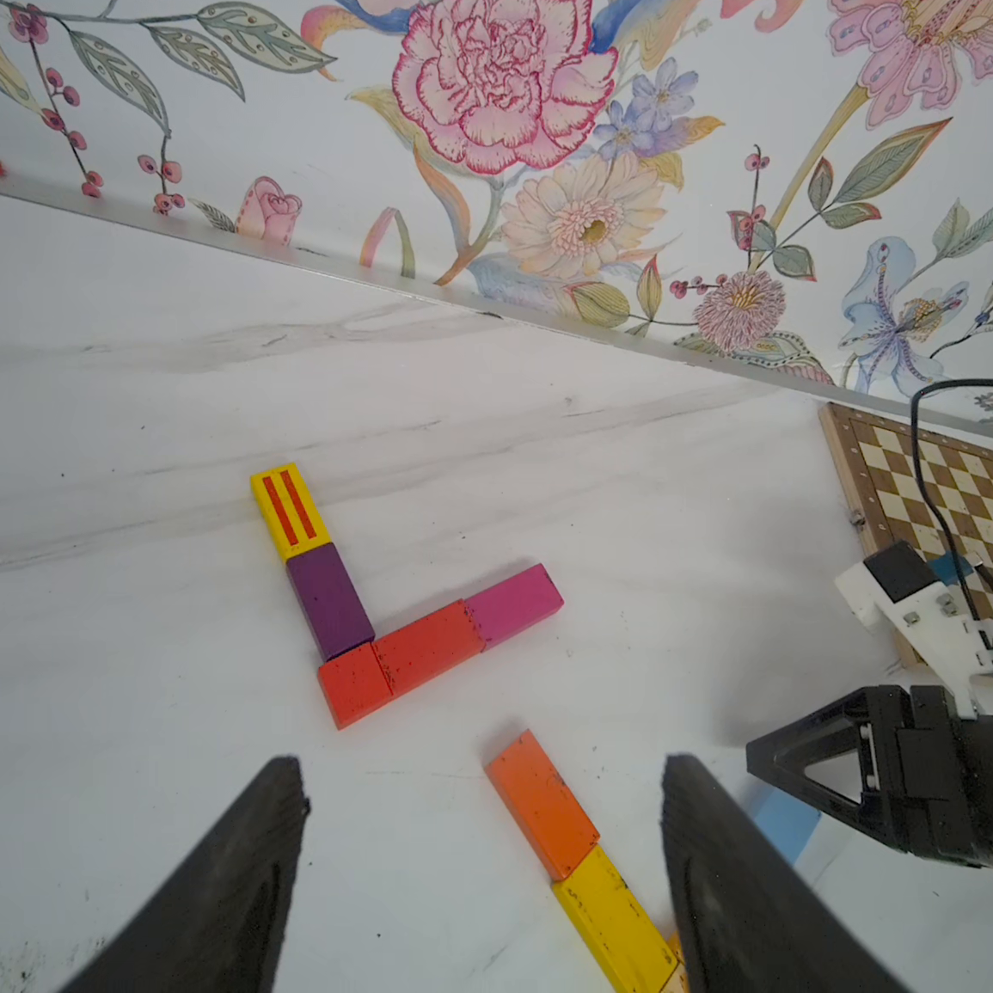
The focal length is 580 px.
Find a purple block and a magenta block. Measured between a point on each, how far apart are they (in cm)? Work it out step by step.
Purple block: pixel (316, 572), depth ~ 32.9 cm
Magenta block: pixel (517, 600), depth ~ 35.4 cm
Gap in the image plane ~ 11.7 cm
Depth gap = 35.4 - 32.9 = 2.5 cm
Distance = sqrt(gap in the image plane**2 + depth gap**2) = sqrt(11.7**2 + 2.5**2) = 12.0 cm
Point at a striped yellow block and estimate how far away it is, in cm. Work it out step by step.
Location: (282, 493)
Edge pixels: (272, 470), (307, 551)
Apparent size = sqrt((307 - 272)**2 + (551 - 470)**2) = 88 px
Actual size ~ 5.3 cm
Distance from the camera = focal length * actual size / apparent size = 580 * 5.3 / 88 = 34.9 cm
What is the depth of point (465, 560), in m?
0.376
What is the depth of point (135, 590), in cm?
31.2
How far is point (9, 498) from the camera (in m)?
0.319
